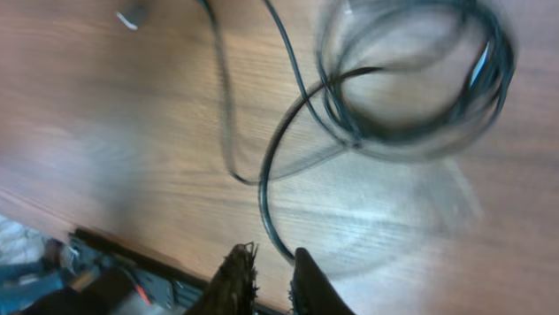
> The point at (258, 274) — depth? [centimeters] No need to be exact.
41 cm, roughly.
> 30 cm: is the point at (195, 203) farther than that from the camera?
yep
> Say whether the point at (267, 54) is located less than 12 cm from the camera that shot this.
nope
